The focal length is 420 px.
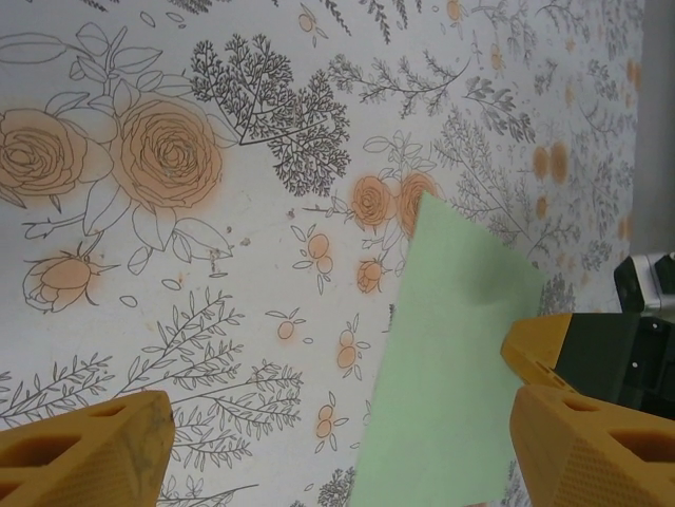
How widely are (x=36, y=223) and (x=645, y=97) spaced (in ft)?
2.371

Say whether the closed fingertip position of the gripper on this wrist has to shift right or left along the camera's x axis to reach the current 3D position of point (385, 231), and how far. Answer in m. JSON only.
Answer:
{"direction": "right", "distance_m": 0.027}

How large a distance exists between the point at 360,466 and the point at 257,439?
75 millimetres

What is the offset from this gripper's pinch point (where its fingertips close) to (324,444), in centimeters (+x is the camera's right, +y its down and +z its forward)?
(-0.6, 6.1, 11.6)

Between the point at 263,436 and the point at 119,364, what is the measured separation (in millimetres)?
74

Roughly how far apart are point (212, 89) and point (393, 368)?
175mm

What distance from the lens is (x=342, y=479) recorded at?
0.219 meters

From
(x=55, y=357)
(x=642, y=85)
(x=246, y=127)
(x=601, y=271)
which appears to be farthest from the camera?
(x=642, y=85)

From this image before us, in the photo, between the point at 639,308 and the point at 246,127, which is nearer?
the point at 246,127

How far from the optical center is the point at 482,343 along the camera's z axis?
30.9cm

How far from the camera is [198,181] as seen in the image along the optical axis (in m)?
0.160

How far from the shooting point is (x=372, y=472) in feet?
0.771

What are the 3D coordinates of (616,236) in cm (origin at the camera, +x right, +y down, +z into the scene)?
(35.5, -2.2, 51.5)

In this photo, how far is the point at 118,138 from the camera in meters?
0.140

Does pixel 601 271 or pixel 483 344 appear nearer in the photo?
pixel 483 344

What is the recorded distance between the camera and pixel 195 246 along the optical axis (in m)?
0.160

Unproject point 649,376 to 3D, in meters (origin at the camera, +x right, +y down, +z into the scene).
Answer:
(0.174, 0.067, 0.226)

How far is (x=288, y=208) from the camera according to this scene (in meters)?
0.187

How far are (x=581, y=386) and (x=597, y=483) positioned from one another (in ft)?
0.638

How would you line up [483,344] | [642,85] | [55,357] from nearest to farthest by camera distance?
[55,357], [483,344], [642,85]

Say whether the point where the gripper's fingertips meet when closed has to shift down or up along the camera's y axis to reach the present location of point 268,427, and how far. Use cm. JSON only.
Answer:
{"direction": "down", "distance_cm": 4.3}

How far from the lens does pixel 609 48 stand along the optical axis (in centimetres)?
46.0

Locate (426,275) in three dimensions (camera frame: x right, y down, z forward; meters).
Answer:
(0.058, 0.013, 0.258)

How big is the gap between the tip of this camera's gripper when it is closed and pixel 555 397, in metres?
0.044

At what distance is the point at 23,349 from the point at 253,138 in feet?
0.360

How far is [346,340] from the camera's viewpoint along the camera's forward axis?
215 millimetres
